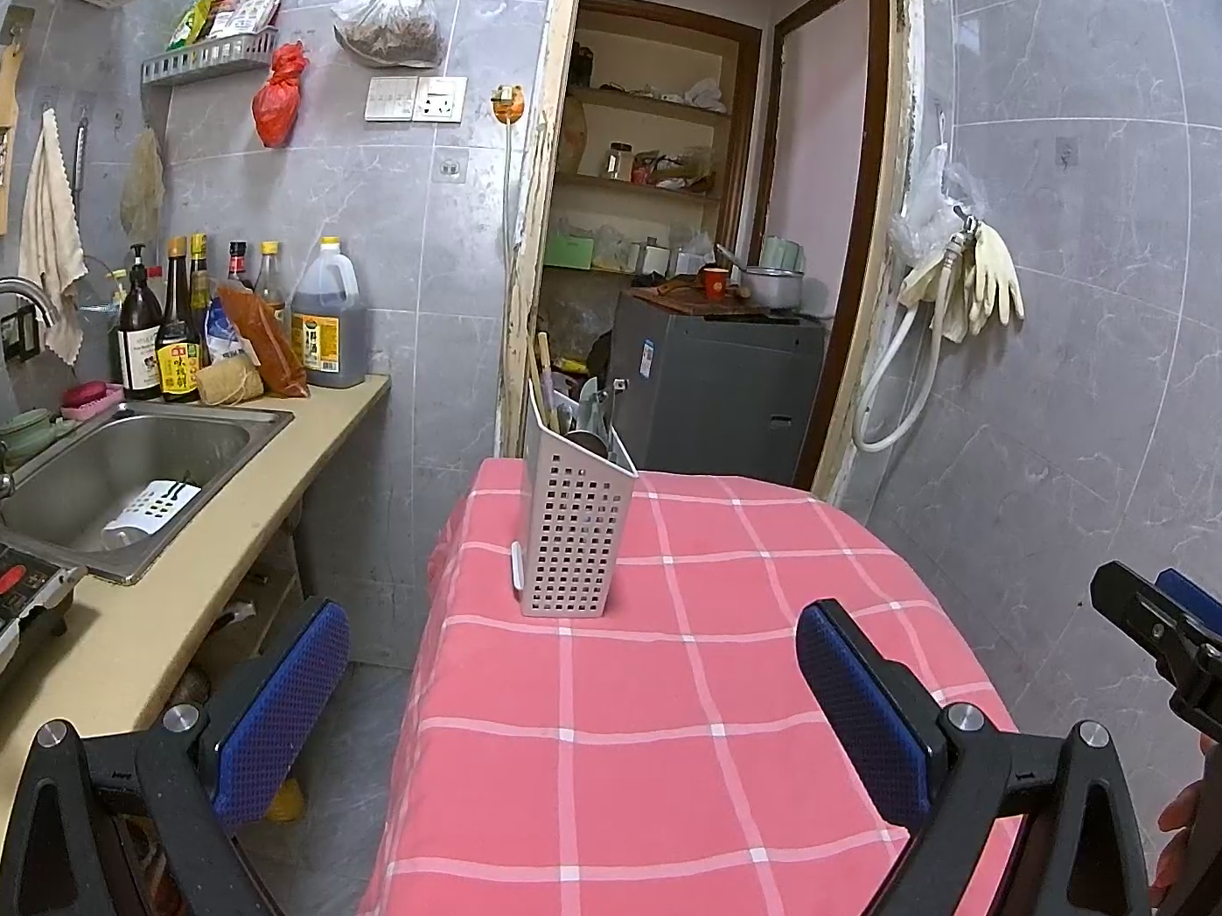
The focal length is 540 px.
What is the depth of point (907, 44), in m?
0.719
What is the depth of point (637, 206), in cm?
208.9
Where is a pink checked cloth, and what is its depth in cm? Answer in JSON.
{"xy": [627, 793], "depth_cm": 26.9}
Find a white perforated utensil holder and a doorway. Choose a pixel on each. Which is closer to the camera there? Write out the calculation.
White perforated utensil holder: at (574, 493), depth ≈ 38.3 cm
Doorway: at (749, 192), depth ≈ 190.9 cm
Depths: 38.3 < 190.9
Closer: white perforated utensil holder
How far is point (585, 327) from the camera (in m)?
2.129
